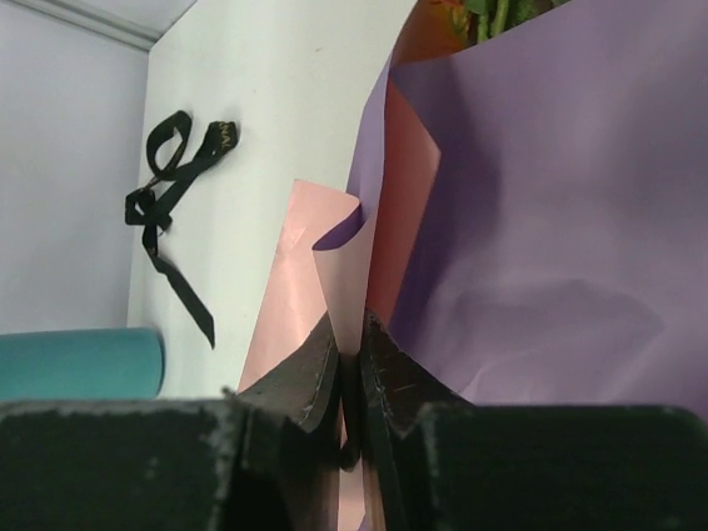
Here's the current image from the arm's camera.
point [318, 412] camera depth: 7.2 centimeters
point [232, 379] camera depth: 47.6 centimeters
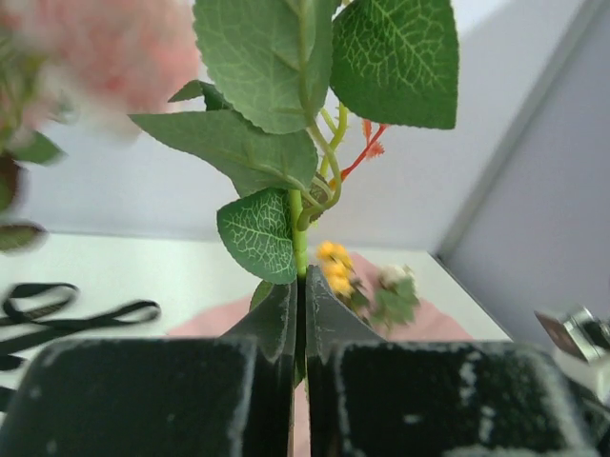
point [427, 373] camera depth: 3.3 centimeters
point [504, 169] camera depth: 102.5 centimeters
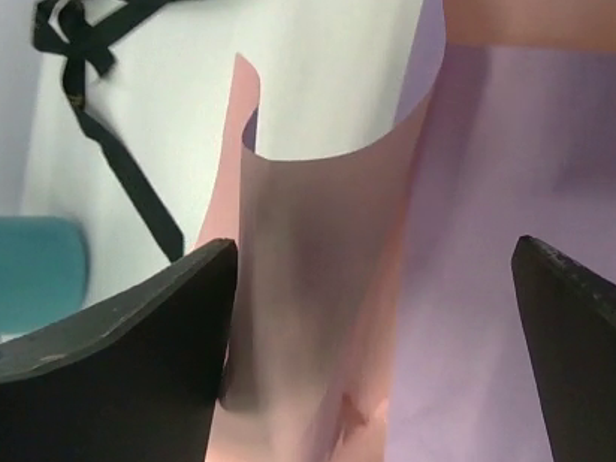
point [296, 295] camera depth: 13.9 centimeters
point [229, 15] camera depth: 39.7 centimeters
